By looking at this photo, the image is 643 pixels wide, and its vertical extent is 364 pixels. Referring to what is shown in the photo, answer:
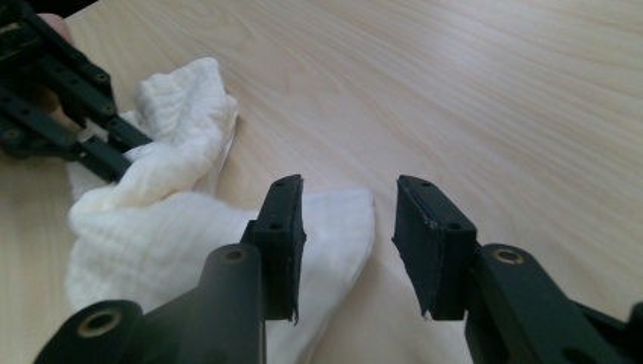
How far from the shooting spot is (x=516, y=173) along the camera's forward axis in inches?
6.19

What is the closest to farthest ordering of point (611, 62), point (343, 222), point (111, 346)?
1. point (111, 346)
2. point (343, 222)
3. point (611, 62)

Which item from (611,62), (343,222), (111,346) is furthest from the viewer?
(611,62)

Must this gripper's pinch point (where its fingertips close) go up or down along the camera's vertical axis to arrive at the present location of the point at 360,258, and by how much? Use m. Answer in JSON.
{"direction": "down", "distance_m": 0.025}

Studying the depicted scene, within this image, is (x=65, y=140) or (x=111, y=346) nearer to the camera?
(x=111, y=346)

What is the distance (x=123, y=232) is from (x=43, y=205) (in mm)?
138

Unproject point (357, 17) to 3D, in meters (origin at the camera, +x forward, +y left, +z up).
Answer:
(0.264, -0.030, 0.133)

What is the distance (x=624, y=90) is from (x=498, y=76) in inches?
2.33

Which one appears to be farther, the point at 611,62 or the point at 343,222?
the point at 611,62

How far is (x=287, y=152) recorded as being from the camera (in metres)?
0.199

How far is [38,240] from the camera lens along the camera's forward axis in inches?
8.11

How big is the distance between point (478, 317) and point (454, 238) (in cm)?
1.7

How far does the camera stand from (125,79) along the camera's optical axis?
0.295 meters

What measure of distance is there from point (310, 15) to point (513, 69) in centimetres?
16.9

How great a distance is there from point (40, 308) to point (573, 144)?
28.9 centimetres

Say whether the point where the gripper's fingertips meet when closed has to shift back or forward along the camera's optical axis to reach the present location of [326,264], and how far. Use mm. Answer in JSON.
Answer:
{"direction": "forward", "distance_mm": 26}

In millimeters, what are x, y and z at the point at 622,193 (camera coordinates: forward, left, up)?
(141, -130, -5)

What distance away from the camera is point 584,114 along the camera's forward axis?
166 mm

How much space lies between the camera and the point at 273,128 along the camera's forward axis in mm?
214

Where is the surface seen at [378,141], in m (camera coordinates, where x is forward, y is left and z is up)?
(0.188, -0.033, 0.023)

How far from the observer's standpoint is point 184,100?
0.222 meters

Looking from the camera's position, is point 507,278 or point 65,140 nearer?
point 507,278

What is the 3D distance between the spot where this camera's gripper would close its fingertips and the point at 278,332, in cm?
5.5

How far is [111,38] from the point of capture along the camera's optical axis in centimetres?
35.2

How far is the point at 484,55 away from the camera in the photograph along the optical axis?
0.206 meters

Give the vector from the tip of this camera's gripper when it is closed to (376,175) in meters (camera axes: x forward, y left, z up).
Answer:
(0.063, -0.021, 0.012)

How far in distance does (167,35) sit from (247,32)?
0.312 feet
